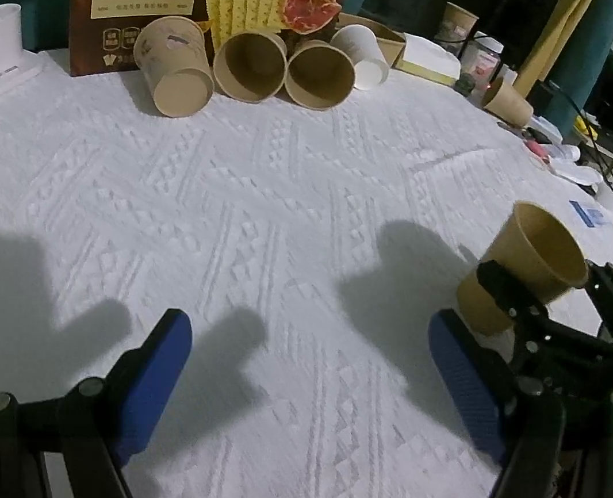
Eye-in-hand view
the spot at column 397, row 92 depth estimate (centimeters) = 47
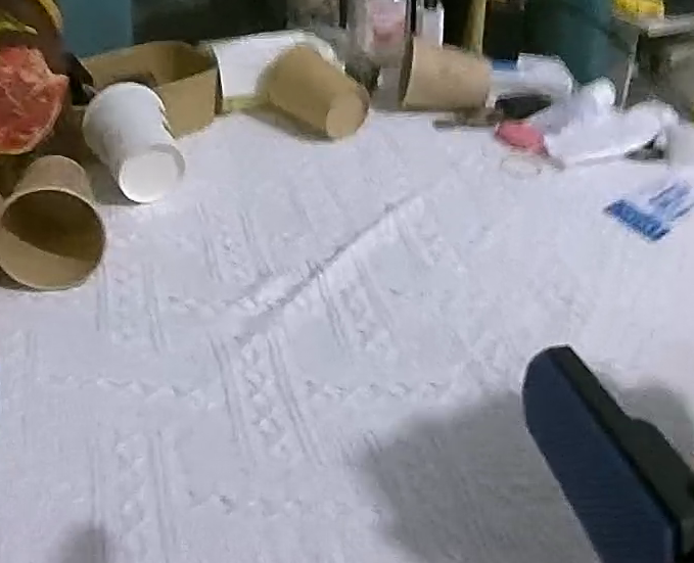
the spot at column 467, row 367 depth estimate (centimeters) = 36
